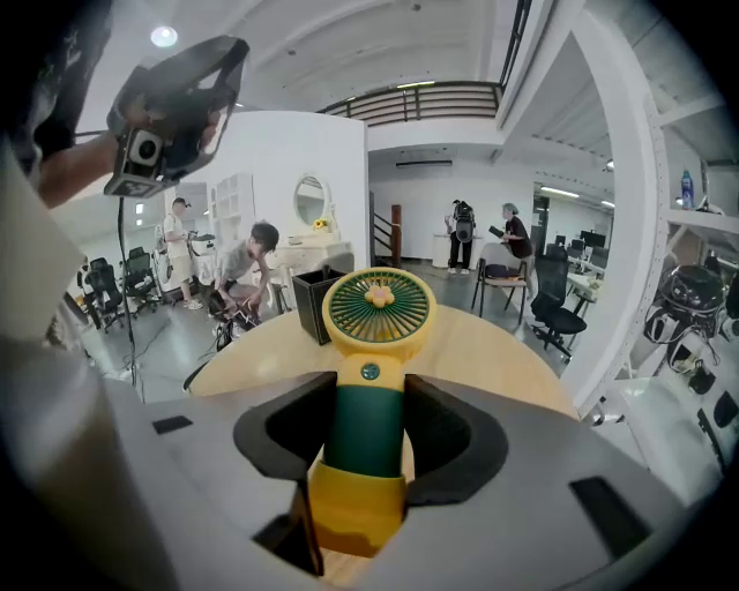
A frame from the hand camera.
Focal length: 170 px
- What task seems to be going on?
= Picking up or placing a handheld fan
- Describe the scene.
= A gripper holds a yellow and green handheld fan over a round wooden table with a dark open box on it. Behind it is a bright, white-walled workspace with several people, office chairs and a vanity with an oval mirror. Another handheld device is held up at the upper left, and cluttered shelves stand on the right.
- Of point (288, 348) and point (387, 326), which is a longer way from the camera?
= point (288, 348)
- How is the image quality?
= The image is brightly lit but has strong fisheye distortion and dark corners.
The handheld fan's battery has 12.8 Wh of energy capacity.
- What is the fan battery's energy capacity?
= The fan battery's energy capacity is 12.8 Wh.
